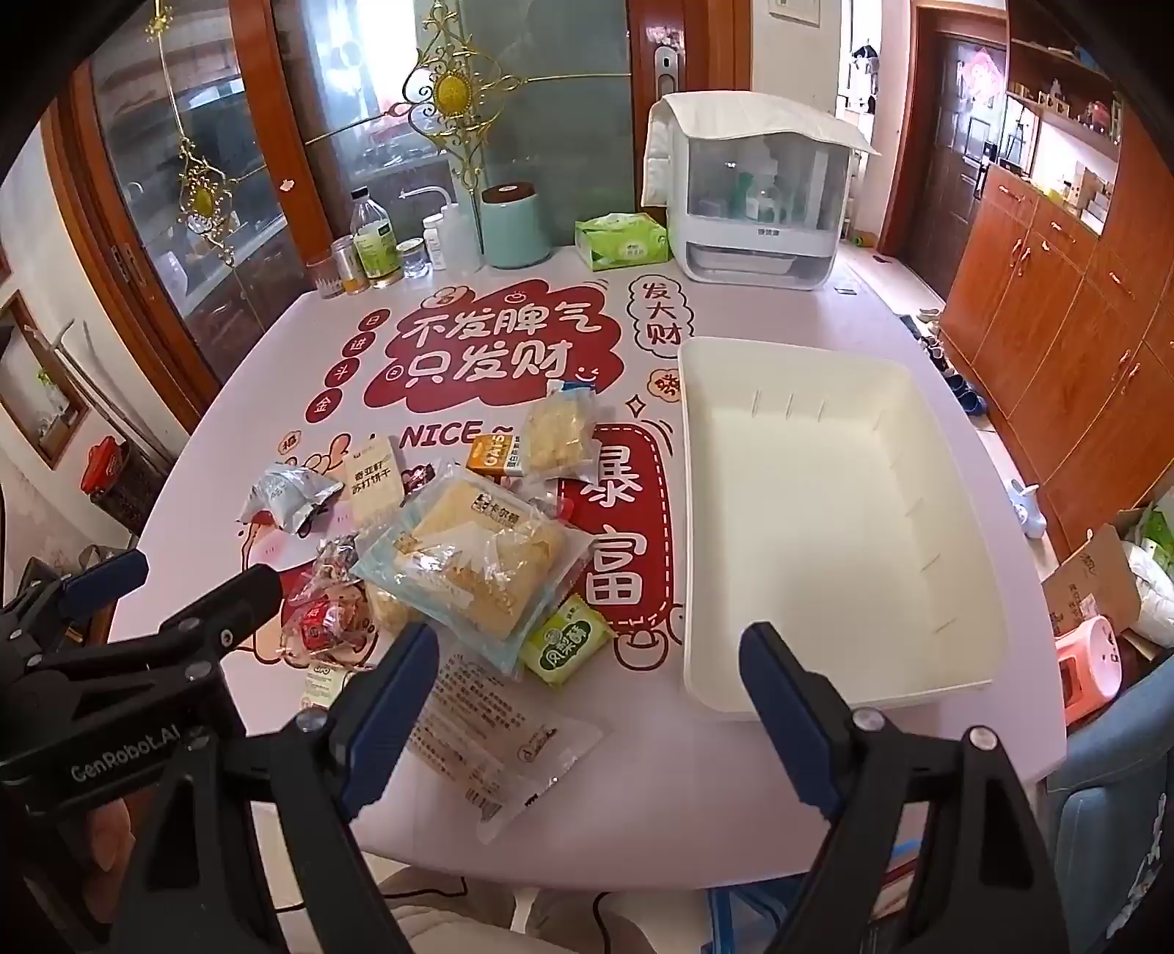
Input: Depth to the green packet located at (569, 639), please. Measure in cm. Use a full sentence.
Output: In camera coordinates, the green packet located at (569, 639) has a depth of 29.3cm.
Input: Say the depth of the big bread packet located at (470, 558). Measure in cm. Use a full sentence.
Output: The distance between the lens and the big bread packet located at (470, 558) is 30.1cm.
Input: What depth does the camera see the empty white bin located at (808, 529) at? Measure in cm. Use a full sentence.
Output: In this image, the depth of the empty white bin located at (808, 529) is roughly 34.2cm.
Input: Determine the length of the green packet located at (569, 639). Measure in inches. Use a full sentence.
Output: A ruler laid along the green packet located at (569, 639) would read about 2.4in.
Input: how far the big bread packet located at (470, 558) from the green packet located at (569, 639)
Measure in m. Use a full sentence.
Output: A string stretched from the big bread packet located at (470, 558) to the green packet located at (569, 639) would measure 0.087m.
